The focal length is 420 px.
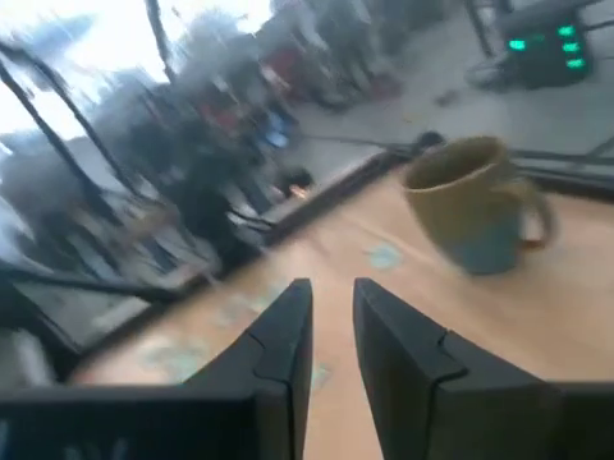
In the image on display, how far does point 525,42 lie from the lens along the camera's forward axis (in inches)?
121.57

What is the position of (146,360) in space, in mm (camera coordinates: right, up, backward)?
(-239, -195, -618)

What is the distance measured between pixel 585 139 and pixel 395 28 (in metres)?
1.908

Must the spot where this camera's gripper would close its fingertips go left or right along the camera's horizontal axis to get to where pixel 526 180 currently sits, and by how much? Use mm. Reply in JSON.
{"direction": "right", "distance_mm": 162}

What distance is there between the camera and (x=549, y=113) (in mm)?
2971

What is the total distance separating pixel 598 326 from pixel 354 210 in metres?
0.451

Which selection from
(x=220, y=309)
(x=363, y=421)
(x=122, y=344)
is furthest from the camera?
(x=122, y=344)

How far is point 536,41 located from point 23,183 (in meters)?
3.373

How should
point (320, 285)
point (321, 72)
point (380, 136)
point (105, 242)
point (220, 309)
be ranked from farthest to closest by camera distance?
point (380, 136), point (321, 72), point (105, 242), point (220, 309), point (320, 285)

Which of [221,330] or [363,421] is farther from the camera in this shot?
[221,330]

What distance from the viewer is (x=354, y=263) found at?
556mm

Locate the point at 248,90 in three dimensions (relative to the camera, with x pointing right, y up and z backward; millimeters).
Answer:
(-463, 1108, -3315)

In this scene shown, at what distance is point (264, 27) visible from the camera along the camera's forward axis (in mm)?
3352

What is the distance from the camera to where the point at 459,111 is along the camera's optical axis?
367.3 centimetres

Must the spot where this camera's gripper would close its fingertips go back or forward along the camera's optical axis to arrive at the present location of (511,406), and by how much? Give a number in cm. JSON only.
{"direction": "back", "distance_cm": 6.3}

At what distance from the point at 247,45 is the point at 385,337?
11.642 feet

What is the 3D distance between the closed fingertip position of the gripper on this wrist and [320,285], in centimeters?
44.7

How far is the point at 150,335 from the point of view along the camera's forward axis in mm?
695

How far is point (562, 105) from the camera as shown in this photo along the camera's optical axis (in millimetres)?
2983

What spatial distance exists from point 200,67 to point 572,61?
8.788ft

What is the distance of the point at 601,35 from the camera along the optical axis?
280.5cm

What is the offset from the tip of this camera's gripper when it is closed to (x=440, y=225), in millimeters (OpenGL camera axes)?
(113, 23, -274)

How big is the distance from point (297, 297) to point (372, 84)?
3897mm

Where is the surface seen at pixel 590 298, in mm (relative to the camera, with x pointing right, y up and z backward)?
(217, -52, -324)

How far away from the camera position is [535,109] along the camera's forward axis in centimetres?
314.0

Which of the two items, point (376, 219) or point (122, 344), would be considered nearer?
point (376, 219)
